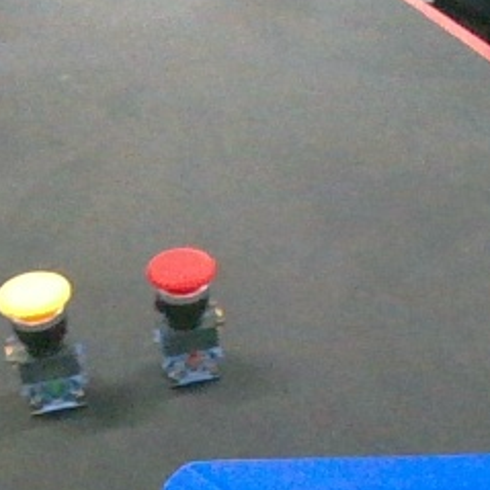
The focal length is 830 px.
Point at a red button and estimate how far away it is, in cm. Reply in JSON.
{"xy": [179, 271], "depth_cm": 46.2}
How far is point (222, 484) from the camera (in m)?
0.073
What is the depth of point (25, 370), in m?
0.461
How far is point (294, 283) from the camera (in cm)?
59.8
